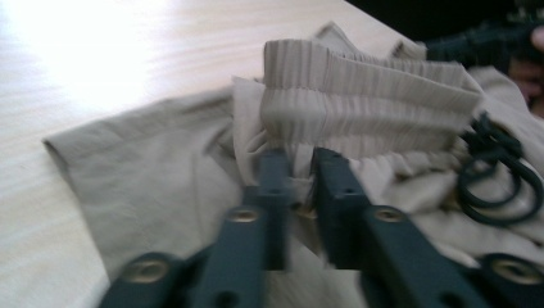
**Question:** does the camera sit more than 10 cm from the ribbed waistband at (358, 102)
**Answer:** Yes

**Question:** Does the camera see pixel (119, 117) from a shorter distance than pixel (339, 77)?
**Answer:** No

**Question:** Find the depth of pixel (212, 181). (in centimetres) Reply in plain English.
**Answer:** About 17.1 cm.

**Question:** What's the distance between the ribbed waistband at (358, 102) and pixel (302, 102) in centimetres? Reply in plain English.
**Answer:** Just about 5.2 cm.

